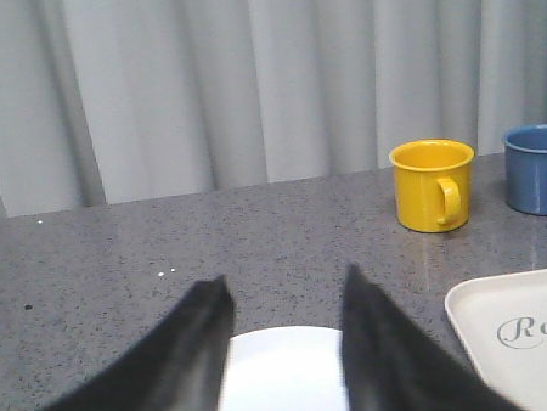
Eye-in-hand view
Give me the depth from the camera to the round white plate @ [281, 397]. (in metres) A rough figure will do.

Roughly 0.39 metres from the viewpoint.

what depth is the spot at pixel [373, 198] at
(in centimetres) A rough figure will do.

The spot at pixel [373, 198] sits about 65 centimetres away.

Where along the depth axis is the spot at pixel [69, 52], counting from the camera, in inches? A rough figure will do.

The camera is 26 inches from the spot at pixel [69, 52].

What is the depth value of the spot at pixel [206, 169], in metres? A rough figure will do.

The depth is 0.73 metres.

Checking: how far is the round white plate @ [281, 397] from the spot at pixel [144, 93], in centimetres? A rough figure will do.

Somewhere around 41 centimetres.

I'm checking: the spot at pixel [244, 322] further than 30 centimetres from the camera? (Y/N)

Y

